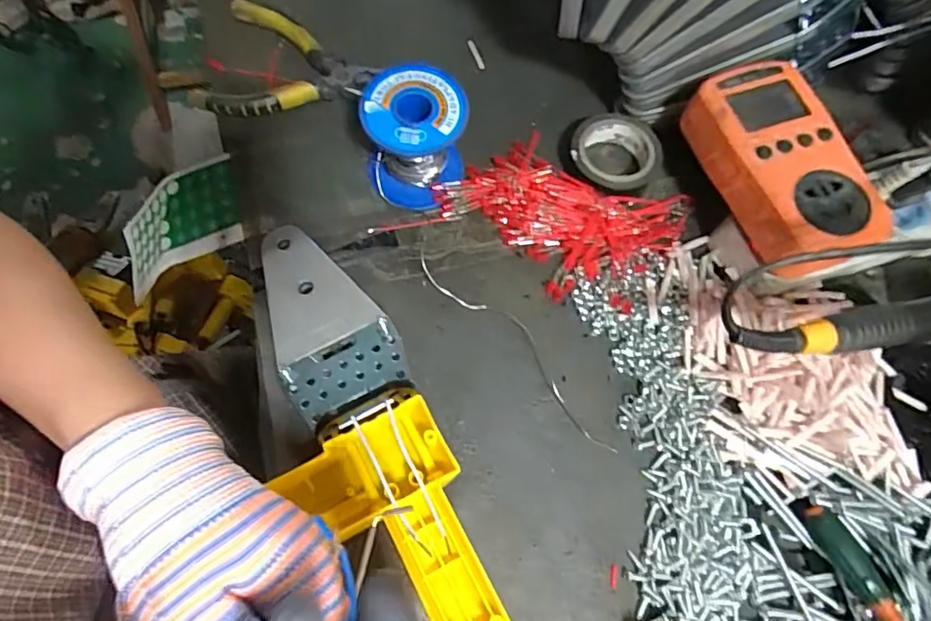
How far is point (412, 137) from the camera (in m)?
0.30
